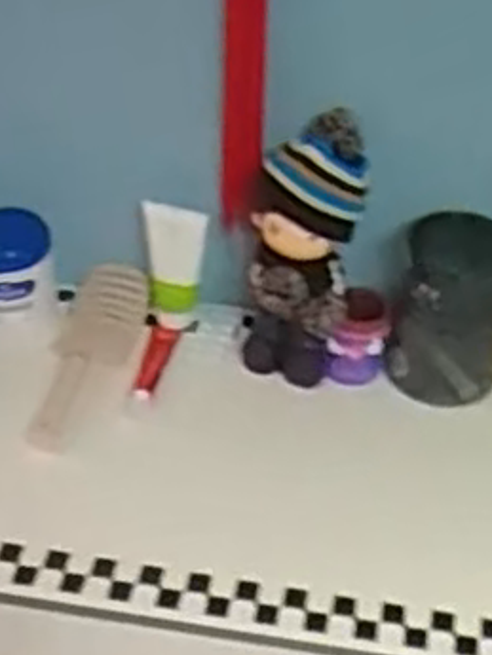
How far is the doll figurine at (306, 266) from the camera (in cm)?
115.6
